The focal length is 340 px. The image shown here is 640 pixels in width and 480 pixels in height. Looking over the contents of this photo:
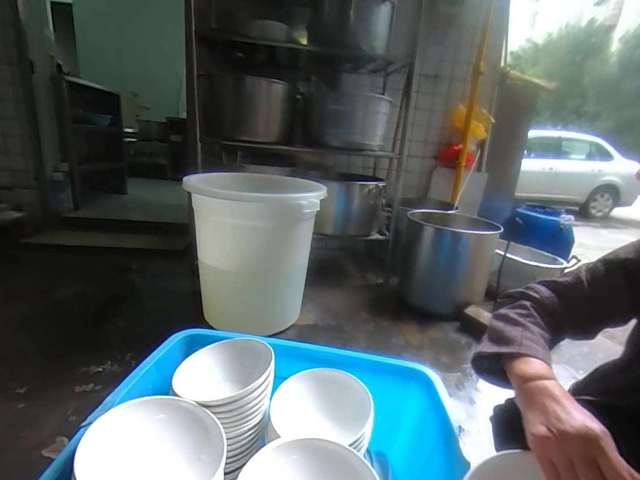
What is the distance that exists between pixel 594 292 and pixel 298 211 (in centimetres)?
81.7

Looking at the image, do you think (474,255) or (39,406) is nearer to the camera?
(39,406)

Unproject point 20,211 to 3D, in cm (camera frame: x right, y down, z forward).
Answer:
(-163.3, -15.5, 183.5)

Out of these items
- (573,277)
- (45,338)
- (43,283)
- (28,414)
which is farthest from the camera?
(43,283)

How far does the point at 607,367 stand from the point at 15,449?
1260mm

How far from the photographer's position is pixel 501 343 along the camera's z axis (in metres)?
0.525

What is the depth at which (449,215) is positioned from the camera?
192.7cm

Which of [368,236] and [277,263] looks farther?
[368,236]

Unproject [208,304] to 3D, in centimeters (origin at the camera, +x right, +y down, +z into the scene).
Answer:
(-43.6, 25.1, 131.7)

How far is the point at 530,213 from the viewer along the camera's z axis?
2.128 m

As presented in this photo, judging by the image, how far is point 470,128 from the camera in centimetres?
213.1

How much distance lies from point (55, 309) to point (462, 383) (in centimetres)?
183.7

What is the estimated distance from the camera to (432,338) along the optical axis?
1350mm

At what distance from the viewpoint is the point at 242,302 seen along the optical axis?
129.3cm

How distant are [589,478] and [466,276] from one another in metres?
1.271

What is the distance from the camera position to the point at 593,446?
35.6cm

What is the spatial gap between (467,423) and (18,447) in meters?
1.195

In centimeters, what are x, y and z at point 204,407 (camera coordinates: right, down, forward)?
(-19.2, 27.9, 55.9)

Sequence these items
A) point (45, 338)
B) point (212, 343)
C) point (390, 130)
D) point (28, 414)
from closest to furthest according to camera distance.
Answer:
point (212, 343)
point (28, 414)
point (45, 338)
point (390, 130)

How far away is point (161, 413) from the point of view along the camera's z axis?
0.529 m

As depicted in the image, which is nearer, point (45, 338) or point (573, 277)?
point (573, 277)

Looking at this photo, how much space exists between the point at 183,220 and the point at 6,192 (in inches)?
34.86

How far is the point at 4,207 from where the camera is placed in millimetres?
1789
